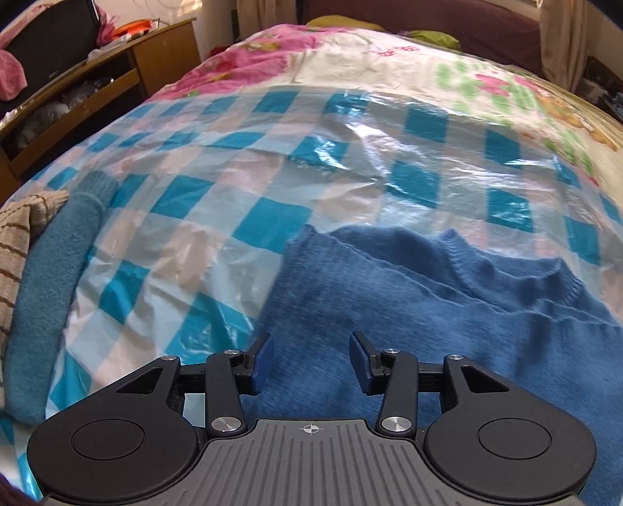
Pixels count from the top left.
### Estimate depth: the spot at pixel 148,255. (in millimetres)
243 millimetres

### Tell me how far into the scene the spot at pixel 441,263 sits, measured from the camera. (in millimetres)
211 millimetres

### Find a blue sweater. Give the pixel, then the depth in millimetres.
409,311, 186 millimetres

